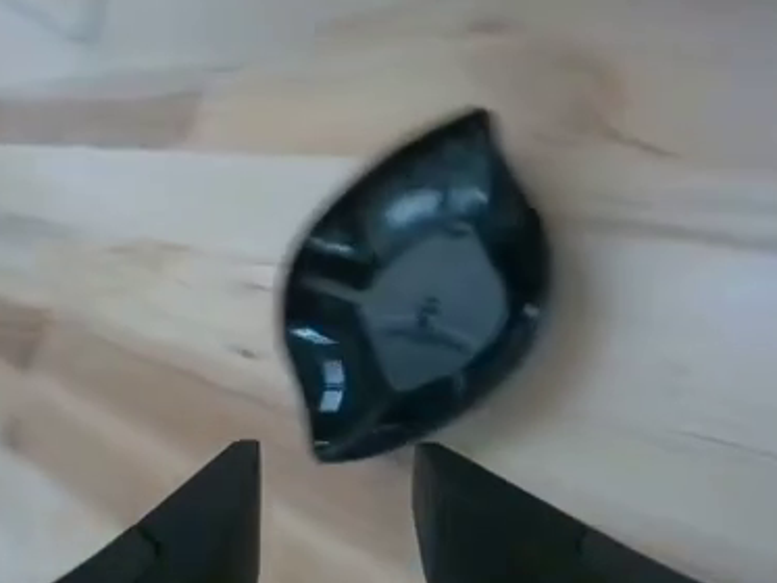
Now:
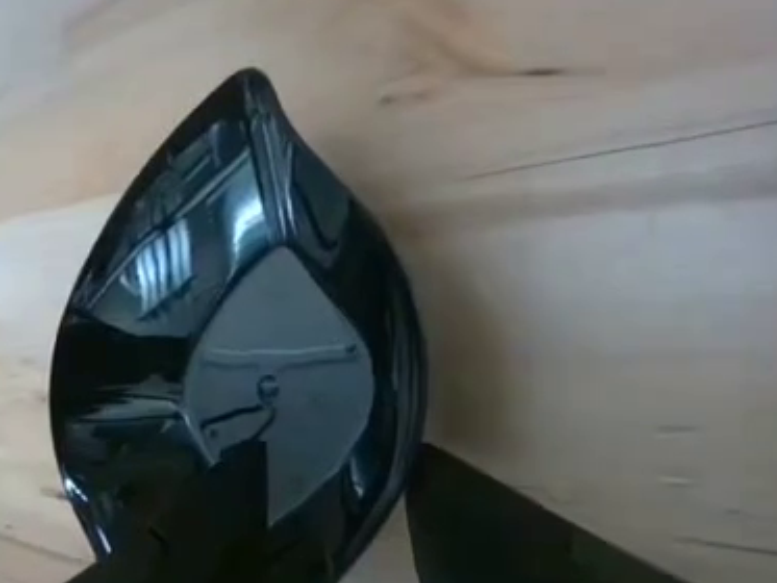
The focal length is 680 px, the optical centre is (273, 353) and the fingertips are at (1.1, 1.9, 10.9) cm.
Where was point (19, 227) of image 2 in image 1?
[250, 163]
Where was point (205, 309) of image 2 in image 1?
[397, 249]
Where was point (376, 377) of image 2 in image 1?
[508, 311]
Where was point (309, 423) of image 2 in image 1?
[451, 333]
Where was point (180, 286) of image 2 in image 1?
[386, 233]
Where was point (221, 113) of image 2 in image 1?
[452, 134]
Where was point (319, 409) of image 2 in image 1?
[461, 325]
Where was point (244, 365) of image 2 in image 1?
[417, 288]
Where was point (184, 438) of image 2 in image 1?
[361, 326]
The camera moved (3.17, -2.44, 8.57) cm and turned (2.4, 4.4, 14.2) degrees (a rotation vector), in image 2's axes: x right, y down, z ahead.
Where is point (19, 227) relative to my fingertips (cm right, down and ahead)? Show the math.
Match in image 1: (250, 163)
Lens distortion: small
With the camera's turn undone = (250, 163) rotated by (-2.4, -4.4, -14.2) degrees = (156, 209)
Shift in x = 156 - 19 = 137 px
Pixels from centre = 156 - 273 = -117 px
Depth = (focal length · move right - pixels from centre · move ahead) / shift = (680 · 3.17 - (-117) · 8.57) / 137 = (2155.6 - (-1002.69)) / 137 = 3158.29 / 137 = 23.1 cm
Right of the camera = (x - centre x) · depth / focal length = (19 - 273) · 23.1 / 680 = -8.6 cm
Down from the camera = (y - centre y) · depth / focal length = (227 - 353) · 23.1 / 680 = -4.3 cm
From the fingertips = (right, down, depth) - fingertips = (-8.6, -4.3, 23.1) - (1.1, 1.9, 10.9) = (-9.7, -6.2, 12.2) cm
Is that point where the fingertips would close? no
